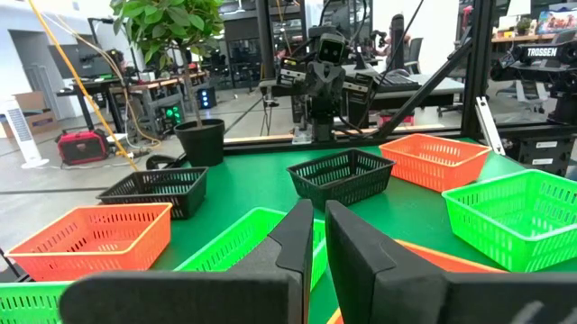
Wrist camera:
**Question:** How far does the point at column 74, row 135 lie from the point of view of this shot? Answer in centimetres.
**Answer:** 340 cm.

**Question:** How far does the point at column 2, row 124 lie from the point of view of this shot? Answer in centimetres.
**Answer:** 375 cm.

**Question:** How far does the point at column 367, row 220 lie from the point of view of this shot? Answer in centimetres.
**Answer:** 43 cm.

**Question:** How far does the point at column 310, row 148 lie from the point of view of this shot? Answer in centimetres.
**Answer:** 77 cm.

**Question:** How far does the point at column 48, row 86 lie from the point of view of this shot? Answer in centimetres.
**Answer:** 429 cm.

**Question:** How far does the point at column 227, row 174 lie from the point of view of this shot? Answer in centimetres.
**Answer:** 66 cm.

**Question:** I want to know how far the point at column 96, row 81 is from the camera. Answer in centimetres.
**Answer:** 350 cm.

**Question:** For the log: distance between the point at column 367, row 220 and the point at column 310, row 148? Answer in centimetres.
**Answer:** 37 cm.

